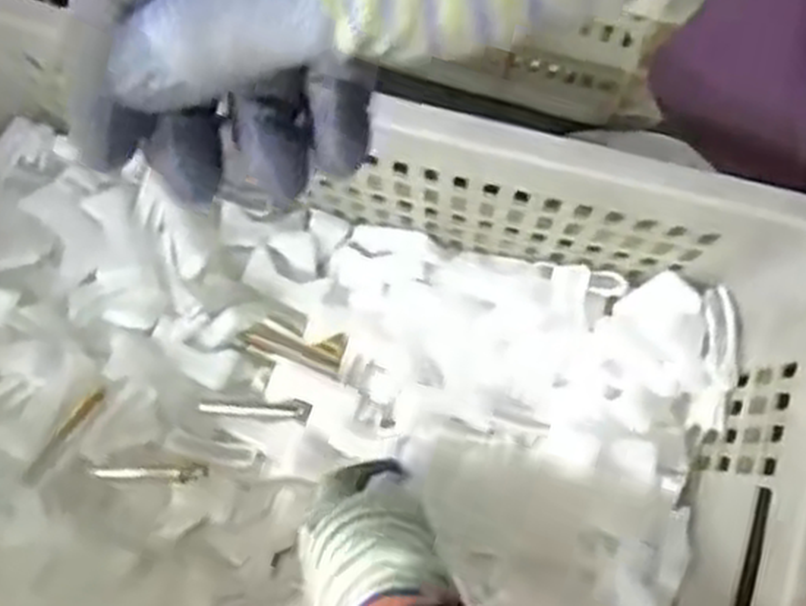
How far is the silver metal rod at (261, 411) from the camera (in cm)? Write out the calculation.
Opposite edges: (198, 411), (310, 411)
True span ≈ 7.4 cm
Span in pixels = 310 − 198 = 112 px
Focal length ≈ 990 px
Depth = focal length × true span ÷ span in pixels = 990 × 7.4 ÷ 112 = 65.4 cm
